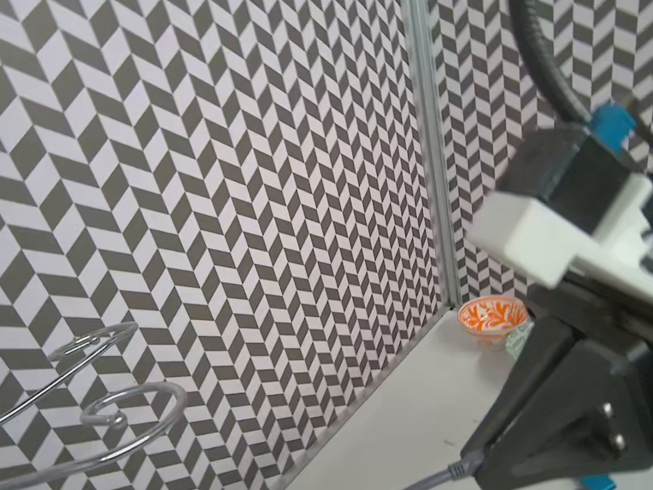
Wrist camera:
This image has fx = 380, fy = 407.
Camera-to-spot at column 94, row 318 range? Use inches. Approximately 13.9 inches
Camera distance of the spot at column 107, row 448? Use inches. Approximately 14.0 inches
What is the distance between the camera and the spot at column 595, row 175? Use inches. Approximately 5.0 inches
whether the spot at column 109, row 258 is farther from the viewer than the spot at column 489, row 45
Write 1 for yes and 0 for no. 0
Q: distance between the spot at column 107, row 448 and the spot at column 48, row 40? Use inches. Approximately 13.2 inches
